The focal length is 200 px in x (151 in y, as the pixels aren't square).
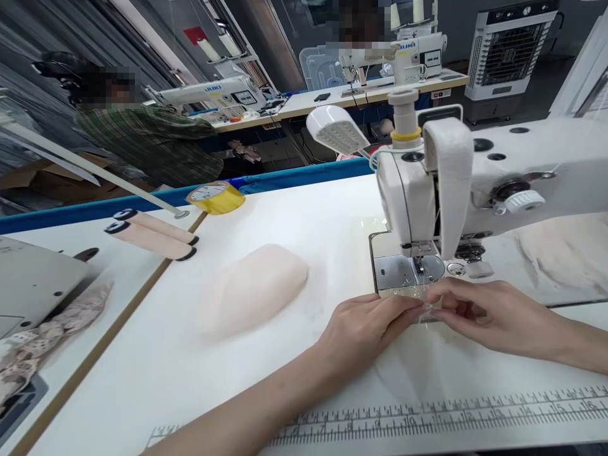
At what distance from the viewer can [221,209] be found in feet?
1.833

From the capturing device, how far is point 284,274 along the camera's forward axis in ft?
0.986

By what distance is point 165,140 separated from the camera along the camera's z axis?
1225mm

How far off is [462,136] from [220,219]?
0.543m

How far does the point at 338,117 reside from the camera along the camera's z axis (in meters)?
0.116

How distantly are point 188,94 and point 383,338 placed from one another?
1.683 metres

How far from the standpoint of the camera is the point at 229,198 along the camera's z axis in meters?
0.541

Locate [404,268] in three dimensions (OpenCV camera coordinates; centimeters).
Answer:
(13.7, 7.8, 25.9)

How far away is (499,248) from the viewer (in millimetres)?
214

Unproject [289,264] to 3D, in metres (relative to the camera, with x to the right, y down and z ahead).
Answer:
(-0.017, 0.068, 0.310)

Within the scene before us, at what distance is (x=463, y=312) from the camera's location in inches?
6.80

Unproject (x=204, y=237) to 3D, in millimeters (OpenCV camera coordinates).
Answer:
(-191, 27, 521)

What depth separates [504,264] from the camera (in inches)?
7.82

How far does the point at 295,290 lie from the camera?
0.993ft
